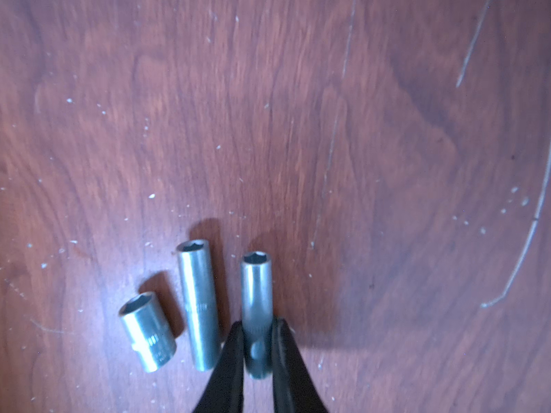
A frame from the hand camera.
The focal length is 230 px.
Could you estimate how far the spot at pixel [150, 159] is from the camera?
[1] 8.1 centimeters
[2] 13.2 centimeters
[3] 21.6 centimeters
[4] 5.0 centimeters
[1] 8.1 centimeters
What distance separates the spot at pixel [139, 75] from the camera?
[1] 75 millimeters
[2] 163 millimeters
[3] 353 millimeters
[1] 75 millimeters
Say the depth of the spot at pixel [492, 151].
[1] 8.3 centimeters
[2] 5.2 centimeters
[1] 8.3 centimeters
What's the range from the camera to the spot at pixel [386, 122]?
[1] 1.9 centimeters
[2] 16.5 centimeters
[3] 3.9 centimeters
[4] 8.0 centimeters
[4] 8.0 centimeters
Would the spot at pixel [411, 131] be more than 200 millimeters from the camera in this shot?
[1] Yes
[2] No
[2] No
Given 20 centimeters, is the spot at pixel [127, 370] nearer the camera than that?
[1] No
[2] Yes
[2] Yes
